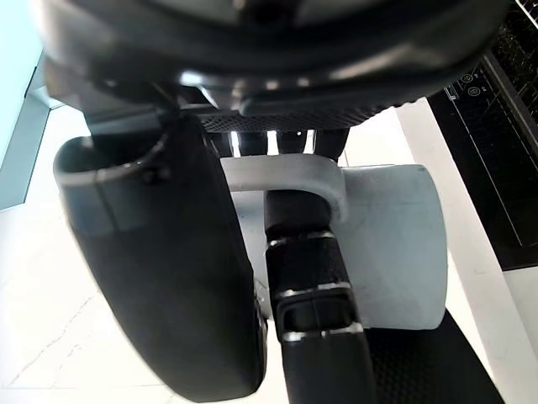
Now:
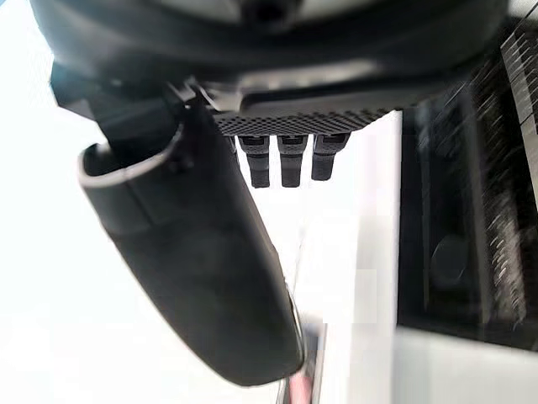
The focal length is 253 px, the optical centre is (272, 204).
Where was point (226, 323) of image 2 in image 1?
on the gripper
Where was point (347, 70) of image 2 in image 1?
on the gripper
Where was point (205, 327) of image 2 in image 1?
on the gripper
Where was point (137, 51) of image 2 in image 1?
on the gripper
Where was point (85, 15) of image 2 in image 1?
on the gripper
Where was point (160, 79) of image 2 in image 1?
on the gripper
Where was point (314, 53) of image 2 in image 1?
on the gripper
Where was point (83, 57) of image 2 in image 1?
on the gripper
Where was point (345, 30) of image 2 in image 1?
on the gripper
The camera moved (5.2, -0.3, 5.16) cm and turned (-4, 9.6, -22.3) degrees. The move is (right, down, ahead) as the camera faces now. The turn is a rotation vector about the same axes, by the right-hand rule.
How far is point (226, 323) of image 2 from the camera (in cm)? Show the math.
Same point in image 1: it moves with the camera, so can't triangulate
Depth by eye ≈ 6.6 cm
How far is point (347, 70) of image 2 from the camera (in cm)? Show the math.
Same point in image 1: it moves with the camera, so can't triangulate
Depth by eye ≈ 4.7 cm
